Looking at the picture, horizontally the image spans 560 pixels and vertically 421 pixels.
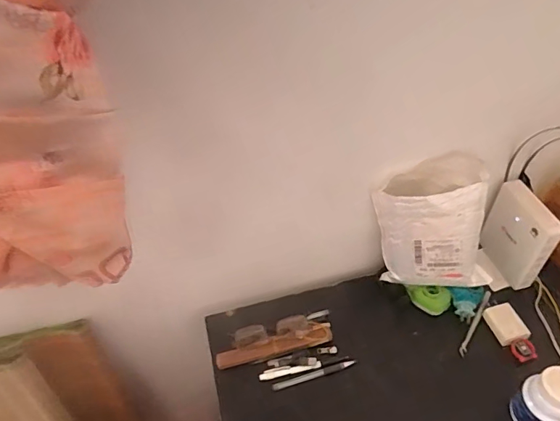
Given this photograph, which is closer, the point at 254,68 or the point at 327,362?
the point at 254,68

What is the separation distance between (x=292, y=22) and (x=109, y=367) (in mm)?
689

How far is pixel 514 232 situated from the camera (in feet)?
2.404

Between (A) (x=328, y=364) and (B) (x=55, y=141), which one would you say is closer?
(B) (x=55, y=141)

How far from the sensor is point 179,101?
0.567 metres

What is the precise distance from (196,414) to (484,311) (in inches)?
23.16

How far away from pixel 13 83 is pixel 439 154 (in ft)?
1.859

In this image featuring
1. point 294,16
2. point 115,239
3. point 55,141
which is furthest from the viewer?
point 294,16

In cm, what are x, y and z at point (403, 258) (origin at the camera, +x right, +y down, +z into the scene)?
(20.5, 7.9, 72.7)

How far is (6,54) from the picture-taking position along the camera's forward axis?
0.946 feet

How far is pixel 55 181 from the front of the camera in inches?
13.93

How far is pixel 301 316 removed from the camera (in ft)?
2.451

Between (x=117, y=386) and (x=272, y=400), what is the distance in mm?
352

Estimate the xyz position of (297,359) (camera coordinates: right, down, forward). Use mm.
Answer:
(27, 240, 704)

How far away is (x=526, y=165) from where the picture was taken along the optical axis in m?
0.731

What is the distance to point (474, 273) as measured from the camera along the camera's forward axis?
2.332ft

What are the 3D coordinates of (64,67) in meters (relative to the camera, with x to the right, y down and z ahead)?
(-0.160, -0.106, 0.325)

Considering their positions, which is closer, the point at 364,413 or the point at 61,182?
the point at 61,182

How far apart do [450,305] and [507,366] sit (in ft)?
0.403

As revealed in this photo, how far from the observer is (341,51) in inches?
21.86

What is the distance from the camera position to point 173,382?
856 millimetres

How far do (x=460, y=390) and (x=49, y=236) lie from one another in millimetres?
607

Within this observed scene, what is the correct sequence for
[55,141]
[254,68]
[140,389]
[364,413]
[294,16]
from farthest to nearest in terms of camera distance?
[140,389]
[364,413]
[254,68]
[294,16]
[55,141]
